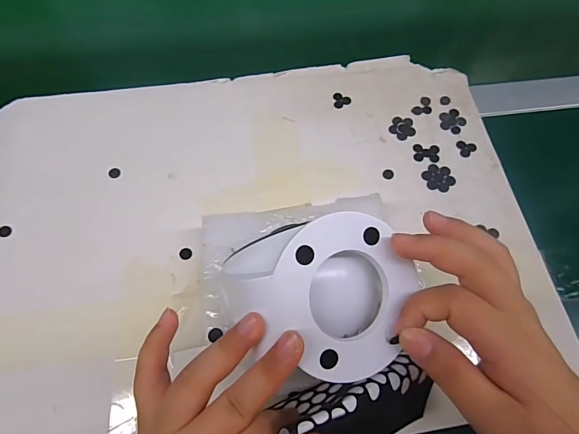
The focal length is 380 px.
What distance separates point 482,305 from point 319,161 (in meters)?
0.22

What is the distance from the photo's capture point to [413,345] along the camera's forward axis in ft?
0.64

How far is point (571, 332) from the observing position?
30.8 centimetres

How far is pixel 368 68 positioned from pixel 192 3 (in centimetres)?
94.2

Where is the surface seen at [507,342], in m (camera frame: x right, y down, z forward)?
(0.101, 0.059, 0.177)

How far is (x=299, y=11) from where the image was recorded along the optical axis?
3.813ft

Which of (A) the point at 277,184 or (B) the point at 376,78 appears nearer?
(A) the point at 277,184

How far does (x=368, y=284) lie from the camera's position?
0.732ft

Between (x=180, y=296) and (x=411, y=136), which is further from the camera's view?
(x=411, y=136)

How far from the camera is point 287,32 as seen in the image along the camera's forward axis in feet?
3.94

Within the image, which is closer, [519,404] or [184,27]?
[519,404]

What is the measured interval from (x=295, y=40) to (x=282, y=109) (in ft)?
3.10

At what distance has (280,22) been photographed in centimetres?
118.4

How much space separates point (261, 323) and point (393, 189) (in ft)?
0.72

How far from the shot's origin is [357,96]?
1.300 ft

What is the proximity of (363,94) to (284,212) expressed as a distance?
0.18 meters

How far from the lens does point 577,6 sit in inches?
58.57

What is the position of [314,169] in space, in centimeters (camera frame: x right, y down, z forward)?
(2.4, -4.6, 36.4)

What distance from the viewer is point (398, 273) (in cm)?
20.8

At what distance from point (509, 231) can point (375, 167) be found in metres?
0.13

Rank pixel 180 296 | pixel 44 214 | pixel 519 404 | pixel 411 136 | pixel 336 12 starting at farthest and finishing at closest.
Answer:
1. pixel 336 12
2. pixel 411 136
3. pixel 44 214
4. pixel 180 296
5. pixel 519 404

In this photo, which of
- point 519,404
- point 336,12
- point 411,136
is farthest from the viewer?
point 336,12

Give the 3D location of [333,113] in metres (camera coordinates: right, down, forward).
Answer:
(0.044, -0.106, 0.389)
